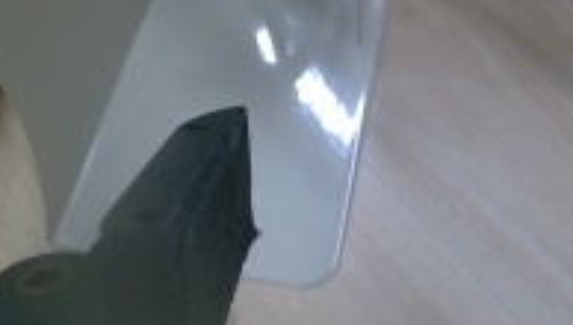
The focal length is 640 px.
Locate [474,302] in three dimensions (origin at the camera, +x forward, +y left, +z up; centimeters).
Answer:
(17.6, -5.2, -3.9)

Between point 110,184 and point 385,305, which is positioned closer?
point 385,305

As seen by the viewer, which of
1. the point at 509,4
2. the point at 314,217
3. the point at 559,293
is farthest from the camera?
the point at 509,4

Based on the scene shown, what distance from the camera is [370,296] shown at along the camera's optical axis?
0.181 meters

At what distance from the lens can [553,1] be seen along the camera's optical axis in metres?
0.212

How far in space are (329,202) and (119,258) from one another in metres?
0.127

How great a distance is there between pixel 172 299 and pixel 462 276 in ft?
0.407

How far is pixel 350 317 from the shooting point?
18.0 cm

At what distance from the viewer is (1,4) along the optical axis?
165 millimetres

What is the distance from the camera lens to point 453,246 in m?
0.183

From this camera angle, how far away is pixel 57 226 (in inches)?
8.06

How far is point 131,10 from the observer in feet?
0.740

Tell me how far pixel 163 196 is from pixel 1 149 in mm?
161

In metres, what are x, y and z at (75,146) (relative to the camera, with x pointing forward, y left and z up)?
(0.207, 0.064, 0.005)

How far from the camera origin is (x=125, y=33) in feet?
0.734

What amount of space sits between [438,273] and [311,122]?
6.2 cm

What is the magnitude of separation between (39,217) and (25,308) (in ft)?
0.491

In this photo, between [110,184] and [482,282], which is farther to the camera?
[110,184]

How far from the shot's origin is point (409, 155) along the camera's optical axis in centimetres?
19.7

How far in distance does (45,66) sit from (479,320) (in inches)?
5.48

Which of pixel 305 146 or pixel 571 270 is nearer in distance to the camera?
pixel 571 270

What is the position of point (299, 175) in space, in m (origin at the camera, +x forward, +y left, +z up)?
(0.200, -0.005, -0.004)

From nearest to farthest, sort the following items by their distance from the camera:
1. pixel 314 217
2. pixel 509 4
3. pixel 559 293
pixel 559 293 → pixel 314 217 → pixel 509 4
